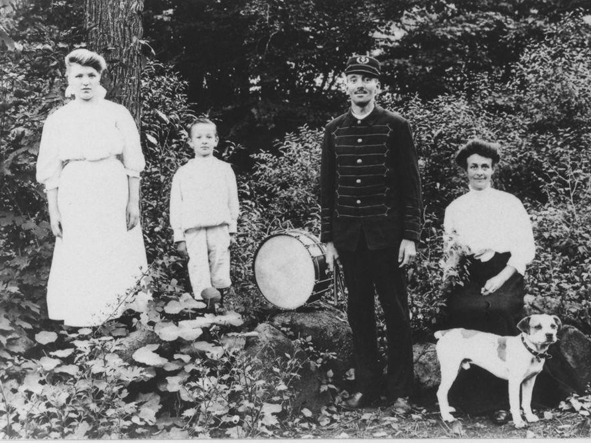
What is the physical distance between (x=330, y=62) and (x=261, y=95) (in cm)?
88

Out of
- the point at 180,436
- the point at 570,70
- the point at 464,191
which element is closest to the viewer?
the point at 180,436

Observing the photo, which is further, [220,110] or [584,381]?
[220,110]

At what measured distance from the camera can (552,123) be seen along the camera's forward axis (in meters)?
6.60

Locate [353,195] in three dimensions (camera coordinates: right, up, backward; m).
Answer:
(0.40, 0.17, -3.93)

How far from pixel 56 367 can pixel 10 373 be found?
278mm

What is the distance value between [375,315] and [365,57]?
6.45 feet

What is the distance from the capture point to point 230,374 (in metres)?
3.84

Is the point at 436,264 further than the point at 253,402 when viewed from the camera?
Yes

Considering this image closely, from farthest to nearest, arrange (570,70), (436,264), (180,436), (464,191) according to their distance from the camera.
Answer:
(570,70) → (464,191) → (436,264) → (180,436)

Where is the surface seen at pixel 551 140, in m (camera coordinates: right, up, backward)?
(2.82, 0.90, -6.34)

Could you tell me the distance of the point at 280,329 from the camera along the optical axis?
4427 mm

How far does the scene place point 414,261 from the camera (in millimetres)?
4564

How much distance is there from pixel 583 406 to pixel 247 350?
2303 mm

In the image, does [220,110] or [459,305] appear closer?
[459,305]

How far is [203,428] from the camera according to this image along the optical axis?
3.56 meters

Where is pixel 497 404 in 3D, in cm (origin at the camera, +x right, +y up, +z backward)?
(135, -122, -384)

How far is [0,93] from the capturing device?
4291 millimetres

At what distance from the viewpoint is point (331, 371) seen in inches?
173

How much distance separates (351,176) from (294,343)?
1280 mm

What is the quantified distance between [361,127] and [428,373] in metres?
1.81

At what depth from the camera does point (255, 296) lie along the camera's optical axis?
15.8ft

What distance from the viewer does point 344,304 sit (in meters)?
4.72
